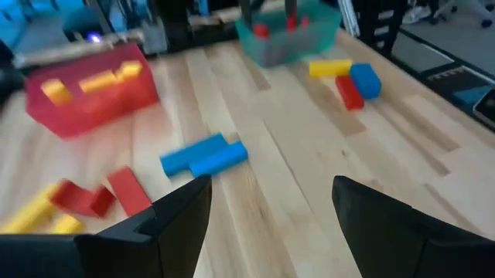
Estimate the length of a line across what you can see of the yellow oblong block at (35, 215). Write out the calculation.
Actual size ≈ 2.8 cm
Edge pixels: (26, 205), (41, 222)
Size in the image = sqrt((41 - 26)^2 + (222 - 205)^2) = 23 px
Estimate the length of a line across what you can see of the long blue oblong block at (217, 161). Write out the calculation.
Actual size ≈ 7.4 cm
Edge pixels: (192, 173), (245, 149)
Size in the image = sqrt((245 - 192)^2 + (173 - 149)^2) = 58 px
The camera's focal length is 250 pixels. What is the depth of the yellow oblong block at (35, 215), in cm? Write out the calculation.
Distance = focal length * actual size / size in the image = 250 * 2.8 / 23 = 30.4 cm
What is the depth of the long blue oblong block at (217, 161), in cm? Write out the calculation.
Distance = focal length * actual size / size in the image = 250 * 7.4 / 58 = 31.9 cm
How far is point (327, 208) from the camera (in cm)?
28.2
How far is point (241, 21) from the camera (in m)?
0.506
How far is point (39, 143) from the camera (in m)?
0.399
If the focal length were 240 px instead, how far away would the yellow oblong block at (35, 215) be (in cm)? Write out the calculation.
Distance = focal length * actual size / size in the image = 240 * 2.8 / 23 = 29.2 cm
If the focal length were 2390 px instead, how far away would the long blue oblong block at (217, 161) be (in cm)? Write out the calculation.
Distance = focal length * actual size / size in the image = 2390 * 7.4 / 58 = 304.9 cm
